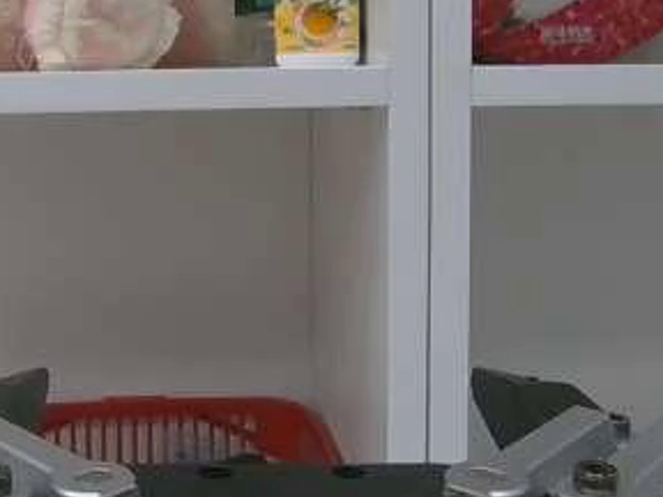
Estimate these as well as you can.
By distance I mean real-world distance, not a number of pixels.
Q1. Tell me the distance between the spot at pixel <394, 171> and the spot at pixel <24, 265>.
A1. Somewhere around 326 mm.

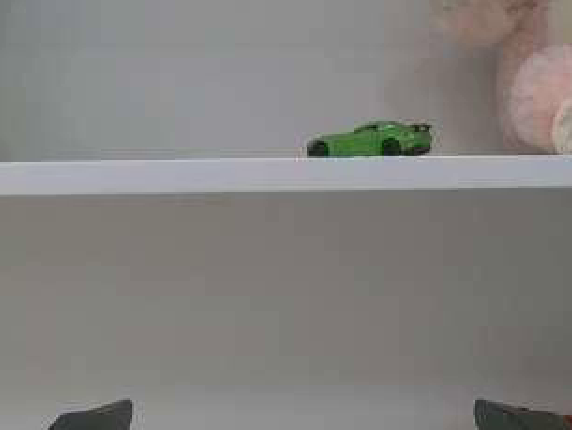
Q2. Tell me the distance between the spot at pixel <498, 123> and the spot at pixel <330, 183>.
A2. Somewhere around 298 mm.

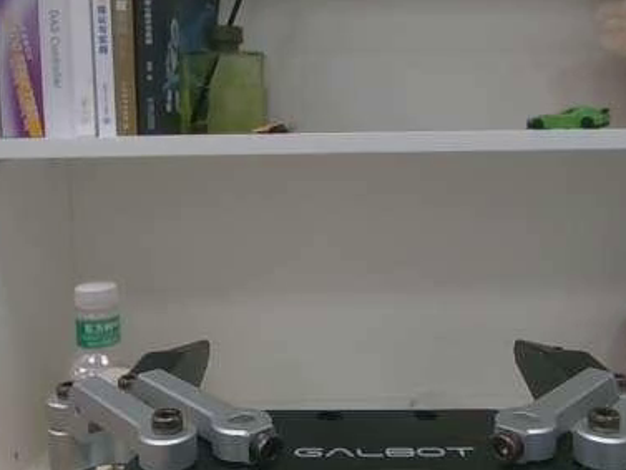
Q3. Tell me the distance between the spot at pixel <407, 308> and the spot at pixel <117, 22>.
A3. Somewhere around 487 mm.

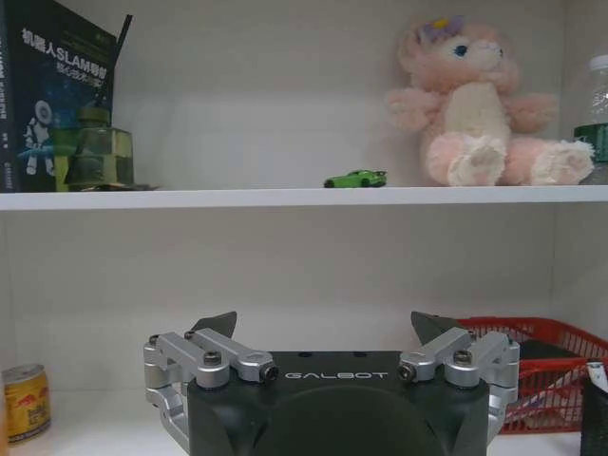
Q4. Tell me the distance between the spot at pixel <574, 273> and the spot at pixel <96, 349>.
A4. Somewhere around 829 mm.

